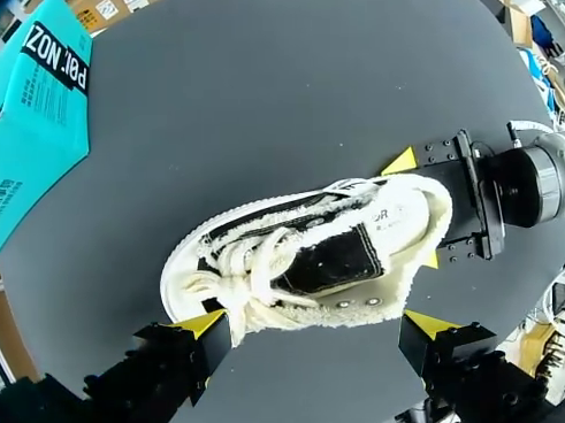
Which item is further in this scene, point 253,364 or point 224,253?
point 253,364

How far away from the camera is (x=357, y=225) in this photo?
0.449 feet

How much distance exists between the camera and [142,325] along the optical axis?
0.686 ft

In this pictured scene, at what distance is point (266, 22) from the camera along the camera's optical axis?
0.231 metres

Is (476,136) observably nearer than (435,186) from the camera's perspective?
No

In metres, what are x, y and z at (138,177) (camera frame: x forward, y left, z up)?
(0.216, 0.148, 0.036)

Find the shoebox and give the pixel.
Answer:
(15, 131)

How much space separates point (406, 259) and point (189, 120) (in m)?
0.237

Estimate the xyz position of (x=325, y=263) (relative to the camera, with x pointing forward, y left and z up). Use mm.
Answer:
(140, -25, -31)

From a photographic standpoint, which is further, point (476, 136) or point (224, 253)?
point (476, 136)

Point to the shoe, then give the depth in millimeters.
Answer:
[314,260], 141 millimeters

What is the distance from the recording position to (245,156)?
0.727ft

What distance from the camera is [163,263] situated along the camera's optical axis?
213mm

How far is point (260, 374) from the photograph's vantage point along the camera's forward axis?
0.698 feet

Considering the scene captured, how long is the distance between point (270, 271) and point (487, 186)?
0.209 m

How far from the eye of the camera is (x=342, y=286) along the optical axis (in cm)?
13.7

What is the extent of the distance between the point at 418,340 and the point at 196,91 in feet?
0.894

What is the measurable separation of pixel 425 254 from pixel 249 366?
0.202 meters

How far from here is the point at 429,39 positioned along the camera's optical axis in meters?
0.243
